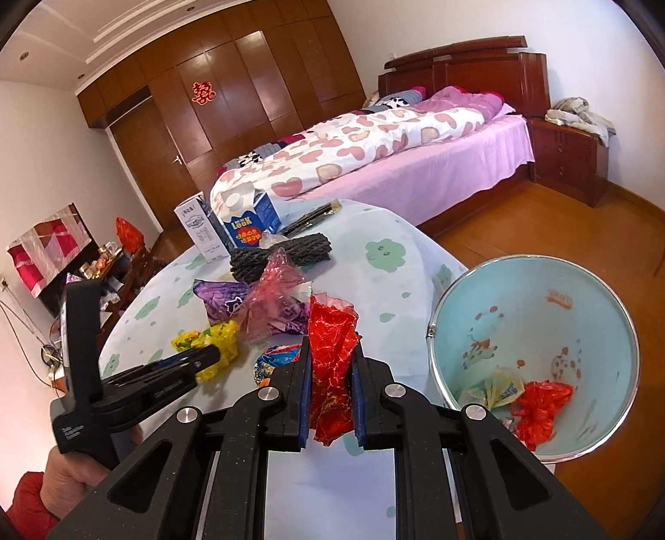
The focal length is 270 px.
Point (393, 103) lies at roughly one hundred ninety-three centimetres from the camera.
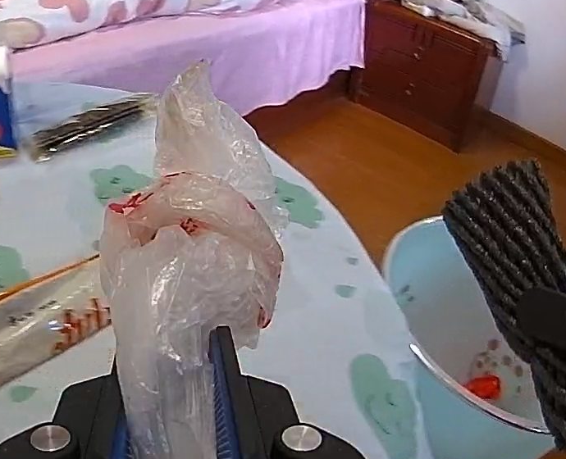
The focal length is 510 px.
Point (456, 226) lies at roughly twenty-one centimetres from the camera.
